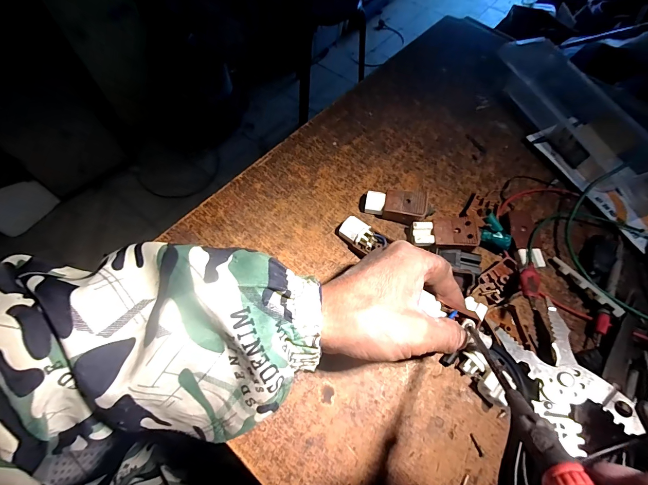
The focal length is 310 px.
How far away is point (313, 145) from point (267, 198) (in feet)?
0.284

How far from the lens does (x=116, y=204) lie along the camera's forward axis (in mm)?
1305

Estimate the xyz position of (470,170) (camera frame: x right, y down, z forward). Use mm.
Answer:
(165, -81, 352)

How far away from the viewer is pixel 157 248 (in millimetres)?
225

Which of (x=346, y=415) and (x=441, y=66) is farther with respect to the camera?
(x=441, y=66)

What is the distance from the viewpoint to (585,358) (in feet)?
0.859

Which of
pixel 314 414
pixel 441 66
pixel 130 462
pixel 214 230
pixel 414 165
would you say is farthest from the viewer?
pixel 130 462

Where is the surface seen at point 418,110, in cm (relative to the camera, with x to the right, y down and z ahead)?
(11.7, -16.4, 38.8)

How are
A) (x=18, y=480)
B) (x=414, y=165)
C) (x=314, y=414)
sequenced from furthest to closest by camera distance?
1. (x=414, y=165)
2. (x=314, y=414)
3. (x=18, y=480)

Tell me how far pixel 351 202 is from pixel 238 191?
0.383 ft

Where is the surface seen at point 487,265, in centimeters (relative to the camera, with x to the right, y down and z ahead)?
(15.7, 2.2, 30.1)

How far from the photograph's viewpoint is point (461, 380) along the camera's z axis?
259 millimetres

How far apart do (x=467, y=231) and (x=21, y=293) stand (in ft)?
1.108

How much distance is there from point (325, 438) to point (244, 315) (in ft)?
0.421

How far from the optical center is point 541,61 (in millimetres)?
390

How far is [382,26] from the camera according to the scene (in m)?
1.922

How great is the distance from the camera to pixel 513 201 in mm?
335

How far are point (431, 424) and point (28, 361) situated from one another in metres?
0.268

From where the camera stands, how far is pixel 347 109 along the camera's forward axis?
1.246ft

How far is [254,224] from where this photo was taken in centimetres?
30.8

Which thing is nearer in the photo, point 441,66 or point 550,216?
point 550,216

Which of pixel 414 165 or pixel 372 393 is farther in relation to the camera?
pixel 414 165

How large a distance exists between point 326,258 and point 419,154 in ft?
0.553
